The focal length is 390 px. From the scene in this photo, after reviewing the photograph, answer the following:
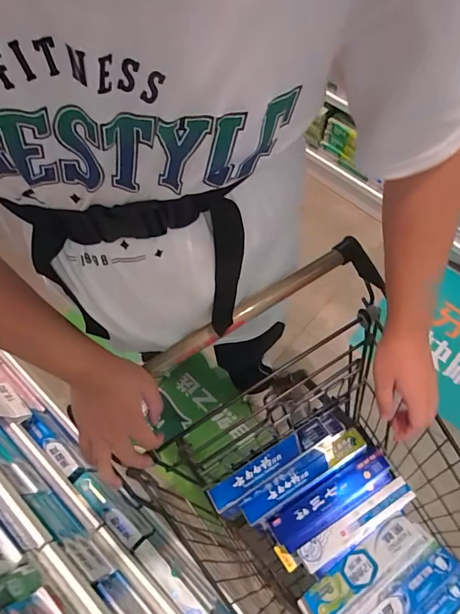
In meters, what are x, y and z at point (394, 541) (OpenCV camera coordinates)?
(0.284, 0.404, 0.654)

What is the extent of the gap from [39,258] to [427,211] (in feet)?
1.289

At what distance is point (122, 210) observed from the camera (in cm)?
32.5

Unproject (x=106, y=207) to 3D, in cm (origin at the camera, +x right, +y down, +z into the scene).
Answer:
(-10.0, -8.0, 32.4)

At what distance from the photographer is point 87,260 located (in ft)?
1.202

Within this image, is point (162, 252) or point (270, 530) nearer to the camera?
point (162, 252)

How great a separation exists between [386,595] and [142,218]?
2.431 ft

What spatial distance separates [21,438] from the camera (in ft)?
3.319

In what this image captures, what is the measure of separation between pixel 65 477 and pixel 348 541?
28.67 inches

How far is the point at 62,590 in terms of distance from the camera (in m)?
0.630

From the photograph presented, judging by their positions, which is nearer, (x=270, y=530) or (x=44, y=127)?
(x=44, y=127)

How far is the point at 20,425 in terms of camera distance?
3.426 feet

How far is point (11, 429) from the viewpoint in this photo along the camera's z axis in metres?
1.008

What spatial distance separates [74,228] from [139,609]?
32.14 inches

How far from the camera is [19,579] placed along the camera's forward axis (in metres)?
0.600

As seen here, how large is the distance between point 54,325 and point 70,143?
22.6cm

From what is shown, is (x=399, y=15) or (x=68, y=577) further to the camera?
(x=68, y=577)

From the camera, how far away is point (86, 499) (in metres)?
0.982

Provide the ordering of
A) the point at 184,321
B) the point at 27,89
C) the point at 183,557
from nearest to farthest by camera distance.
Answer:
the point at 27,89
the point at 184,321
the point at 183,557

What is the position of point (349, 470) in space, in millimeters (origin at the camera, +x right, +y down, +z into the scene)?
(209, 285, 667)

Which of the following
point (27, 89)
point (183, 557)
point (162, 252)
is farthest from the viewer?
point (183, 557)

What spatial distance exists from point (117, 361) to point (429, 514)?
2.285ft

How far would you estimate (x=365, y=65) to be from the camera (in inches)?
11.25
